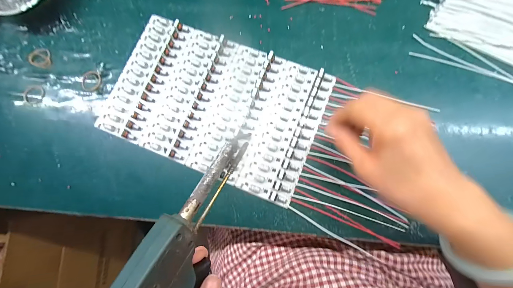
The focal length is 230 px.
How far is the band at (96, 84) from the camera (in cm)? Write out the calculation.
Edge pixels: (92, 70), (92, 92)
True size ~ 3.3 cm
Apparent size = 92 - 70 = 22 px
Distance from the camera = focal length * true size / apparent size = 230 * 3.3 / 22 = 34.5 cm
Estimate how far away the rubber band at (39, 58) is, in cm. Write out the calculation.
Edge pixels: (27, 58), (51, 58)
True size ~ 3.8 cm
Apparent size = 51 - 27 = 24 px
Distance from the camera = focal length * true size / apparent size = 230 * 3.8 / 24 = 36.4 cm
